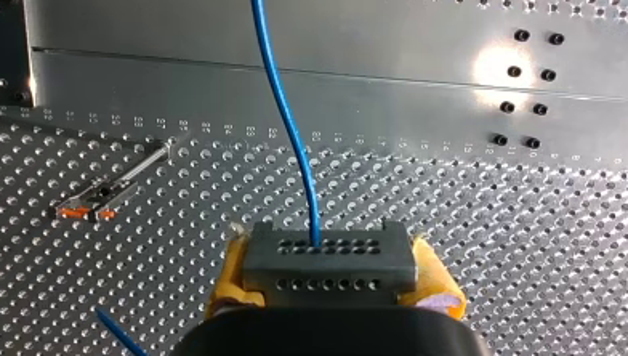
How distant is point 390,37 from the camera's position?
0.415 m

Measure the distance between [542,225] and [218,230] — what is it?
313 millimetres

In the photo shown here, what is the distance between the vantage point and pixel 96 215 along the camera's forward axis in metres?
0.291

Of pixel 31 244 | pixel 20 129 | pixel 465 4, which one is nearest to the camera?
pixel 465 4

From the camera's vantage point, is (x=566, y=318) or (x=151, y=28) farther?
(x=566, y=318)

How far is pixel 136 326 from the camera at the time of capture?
1.633 feet

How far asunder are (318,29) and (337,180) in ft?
0.443

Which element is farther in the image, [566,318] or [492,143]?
[566,318]

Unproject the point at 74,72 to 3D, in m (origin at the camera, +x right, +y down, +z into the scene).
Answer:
(-0.207, -0.091, 0.425)

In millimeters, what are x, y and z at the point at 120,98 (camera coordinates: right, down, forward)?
(-170, -70, 431)

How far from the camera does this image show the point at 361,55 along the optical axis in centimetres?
41.9

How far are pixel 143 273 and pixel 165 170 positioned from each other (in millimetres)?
109

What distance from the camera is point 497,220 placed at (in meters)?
0.464

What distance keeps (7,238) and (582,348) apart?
594 millimetres

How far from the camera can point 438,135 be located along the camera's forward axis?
439 millimetres

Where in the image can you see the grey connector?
(329, 252)

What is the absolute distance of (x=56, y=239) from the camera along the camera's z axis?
470 mm

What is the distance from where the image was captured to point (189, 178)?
1.481 feet
